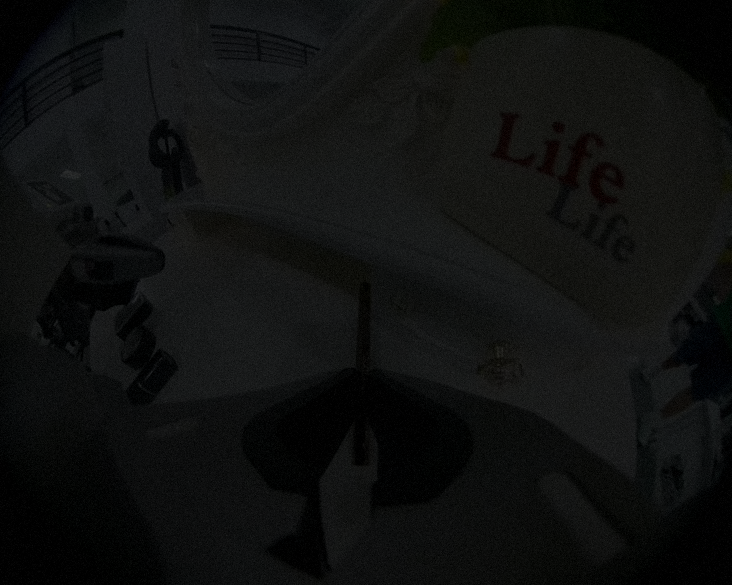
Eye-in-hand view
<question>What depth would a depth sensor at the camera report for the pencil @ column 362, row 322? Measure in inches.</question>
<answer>5.4 inches from the camera.</answer>
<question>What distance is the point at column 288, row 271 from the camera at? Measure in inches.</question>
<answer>Roughly 7.7 inches from the viewpoint.</answer>
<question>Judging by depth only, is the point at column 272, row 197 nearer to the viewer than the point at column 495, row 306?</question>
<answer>No.</answer>
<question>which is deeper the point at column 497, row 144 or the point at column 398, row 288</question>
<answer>The farther one is the point at column 398, row 288.</answer>
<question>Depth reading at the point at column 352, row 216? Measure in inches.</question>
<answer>The depth is 3.3 inches.</answer>
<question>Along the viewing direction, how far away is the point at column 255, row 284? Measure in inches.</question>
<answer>It's about 7.2 inches away.</answer>
